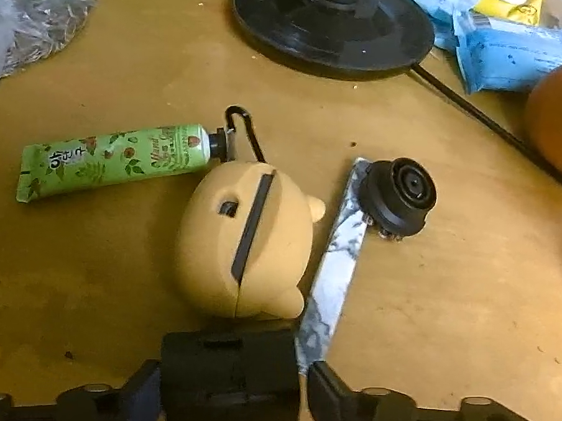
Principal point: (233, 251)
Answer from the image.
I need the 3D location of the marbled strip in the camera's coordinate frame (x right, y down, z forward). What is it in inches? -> (1.8, 0.0, 8.2)
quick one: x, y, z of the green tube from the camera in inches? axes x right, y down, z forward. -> (-2.3, -1.9, 8.7)
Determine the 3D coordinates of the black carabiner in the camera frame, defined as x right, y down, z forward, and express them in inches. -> (0.1, -2.9, 10.0)
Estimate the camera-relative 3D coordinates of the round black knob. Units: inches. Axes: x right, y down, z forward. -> (3.1, -1.2, 8.2)
